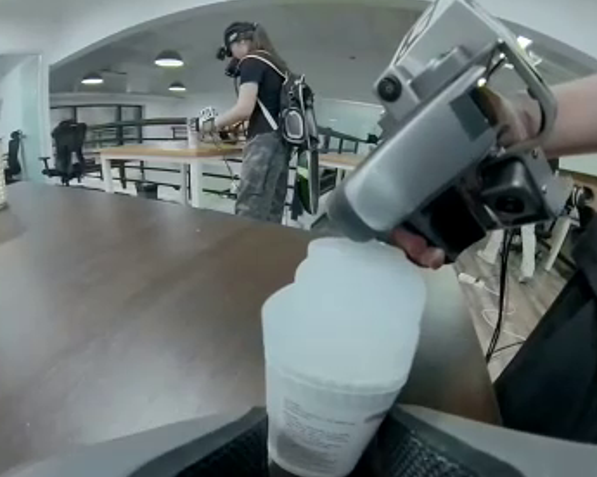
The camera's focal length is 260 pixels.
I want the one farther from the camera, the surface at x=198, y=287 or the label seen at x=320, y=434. the surface at x=198, y=287
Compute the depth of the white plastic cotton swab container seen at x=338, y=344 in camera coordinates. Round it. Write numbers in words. eight centimetres
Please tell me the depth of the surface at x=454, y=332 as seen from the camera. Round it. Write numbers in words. eighteen centimetres
